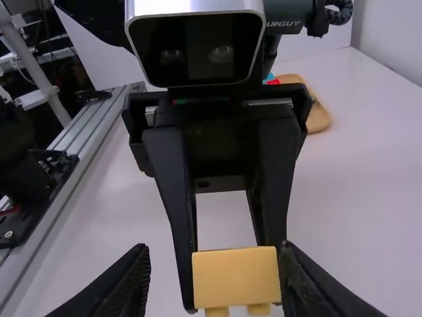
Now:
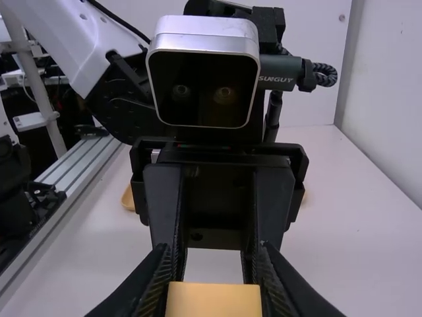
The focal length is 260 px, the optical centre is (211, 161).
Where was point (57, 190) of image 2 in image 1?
[68, 154]
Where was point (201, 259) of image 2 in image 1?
[227, 197]
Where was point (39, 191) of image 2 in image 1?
[51, 157]
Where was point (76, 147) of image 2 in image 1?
[81, 114]
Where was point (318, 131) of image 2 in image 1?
[334, 56]
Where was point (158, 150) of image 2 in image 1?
moved
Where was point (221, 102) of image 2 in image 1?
moved
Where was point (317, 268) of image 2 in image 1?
[352, 187]
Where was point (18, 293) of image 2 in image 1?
[52, 252]
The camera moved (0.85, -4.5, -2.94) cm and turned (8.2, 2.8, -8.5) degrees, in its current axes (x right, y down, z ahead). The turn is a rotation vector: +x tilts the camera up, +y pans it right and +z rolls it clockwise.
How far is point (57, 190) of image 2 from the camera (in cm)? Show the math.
Same point in image 1: (68, 154)
Lens distortion: small
Corrected for the turn = (68, 154) rotated by (-8.2, -2.8, 8.5) degrees = (51, 169)
Disparity in y = 169 - 190 = -21 px
Pixels from centre = 169 - 161 = 8 px
Depth = (focal length × move down - pixels from centre × move ahead) / disparity = (260 × (-4.5) - 8 × (-2.94)) / (-21) = (-1170 - (-23.52)) / (-21) = -1146.48 / (-21) = 54.6 cm
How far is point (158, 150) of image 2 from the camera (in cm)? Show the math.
Same point in image 1: it moved, so can't triangulate
Estimated depth ≈ 14.8 cm
